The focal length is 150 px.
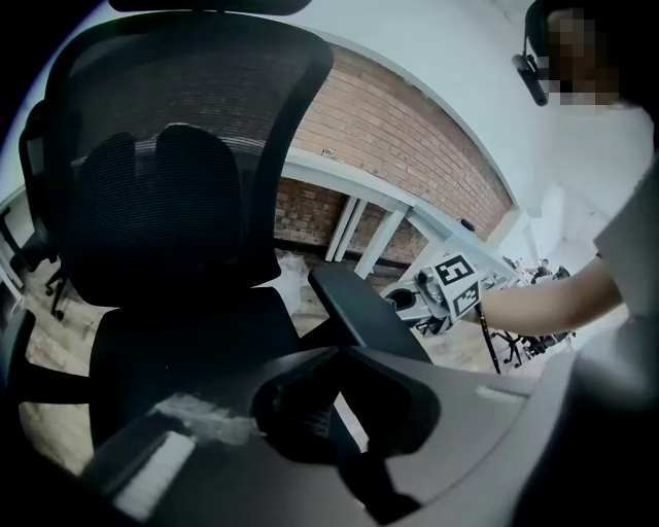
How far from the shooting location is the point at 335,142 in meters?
0.760

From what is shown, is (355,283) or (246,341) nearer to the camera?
(355,283)

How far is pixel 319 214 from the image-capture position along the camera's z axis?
42.20 inches

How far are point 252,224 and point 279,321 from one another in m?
0.210

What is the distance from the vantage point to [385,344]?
16.4cm

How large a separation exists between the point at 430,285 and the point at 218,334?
403 mm

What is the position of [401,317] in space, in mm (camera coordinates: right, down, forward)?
(108, 75, 228)

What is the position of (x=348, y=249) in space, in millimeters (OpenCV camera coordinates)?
(137, -177, 1335)

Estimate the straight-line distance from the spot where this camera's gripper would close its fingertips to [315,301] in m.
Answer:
0.884

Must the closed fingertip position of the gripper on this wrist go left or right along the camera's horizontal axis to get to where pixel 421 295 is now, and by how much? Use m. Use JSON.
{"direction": "right", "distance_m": 0.143}

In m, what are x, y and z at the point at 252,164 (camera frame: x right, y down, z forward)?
(-0.120, -0.159, 0.191)

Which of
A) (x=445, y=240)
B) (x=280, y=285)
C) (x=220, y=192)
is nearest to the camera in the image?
(x=220, y=192)

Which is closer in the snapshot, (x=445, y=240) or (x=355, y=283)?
(x=355, y=283)

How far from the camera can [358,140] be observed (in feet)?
2.510

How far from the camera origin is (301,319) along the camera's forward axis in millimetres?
849

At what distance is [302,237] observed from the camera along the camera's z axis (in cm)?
117.8

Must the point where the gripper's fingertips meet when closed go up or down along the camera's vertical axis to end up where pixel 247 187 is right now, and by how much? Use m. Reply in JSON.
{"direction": "up", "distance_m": 0.180}

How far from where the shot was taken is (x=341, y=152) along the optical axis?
2.646ft

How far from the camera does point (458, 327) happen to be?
1278 mm

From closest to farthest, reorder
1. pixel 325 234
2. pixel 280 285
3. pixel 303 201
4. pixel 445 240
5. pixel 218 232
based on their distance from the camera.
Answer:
pixel 218 232, pixel 445 240, pixel 280 285, pixel 303 201, pixel 325 234

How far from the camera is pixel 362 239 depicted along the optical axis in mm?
1292

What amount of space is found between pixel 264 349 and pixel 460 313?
13.91 inches

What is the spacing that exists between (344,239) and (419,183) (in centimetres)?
72.6

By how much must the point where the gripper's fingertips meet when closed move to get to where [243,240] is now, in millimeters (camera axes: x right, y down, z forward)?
(-163, -105, 137)

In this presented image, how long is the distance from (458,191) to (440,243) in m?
1.172

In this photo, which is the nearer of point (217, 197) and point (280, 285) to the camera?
point (217, 197)

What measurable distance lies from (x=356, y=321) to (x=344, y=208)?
961mm
